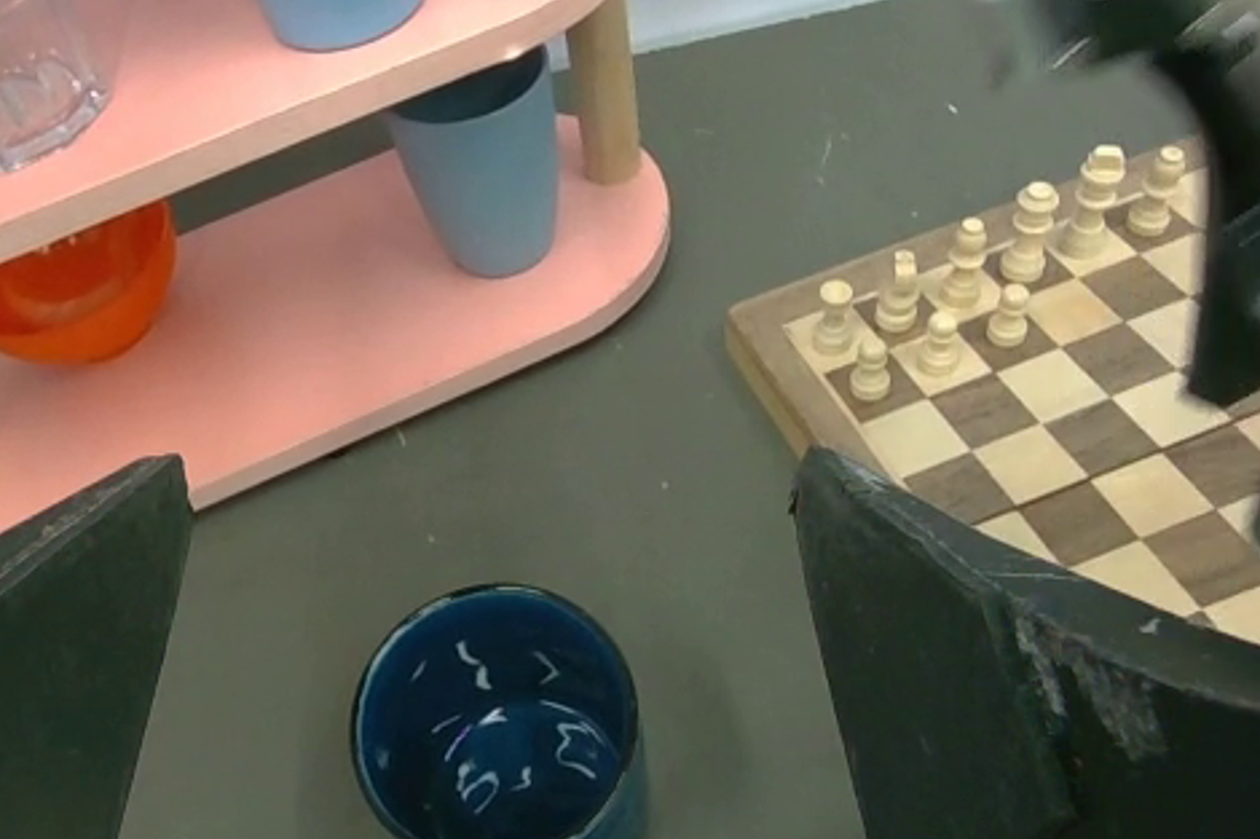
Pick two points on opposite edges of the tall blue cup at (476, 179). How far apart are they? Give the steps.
Physical span ≈ 6.7 cm
Endpoints: (422, 201), (559, 148)
Apparent span = √((559 − 422)² + (201 − 148)²) = 147 px
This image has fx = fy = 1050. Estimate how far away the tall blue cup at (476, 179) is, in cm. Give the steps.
Depth = focal length × physical span / apparent span = 1050 × 6.7 / 147 = 47.9 cm
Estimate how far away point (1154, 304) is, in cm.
43.8
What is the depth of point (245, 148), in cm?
36.7
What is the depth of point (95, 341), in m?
0.506
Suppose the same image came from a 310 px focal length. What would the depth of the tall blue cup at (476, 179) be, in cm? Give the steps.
Depth = focal length × physical span / apparent span = 310 × 6.7 / 147 = 14.1 cm
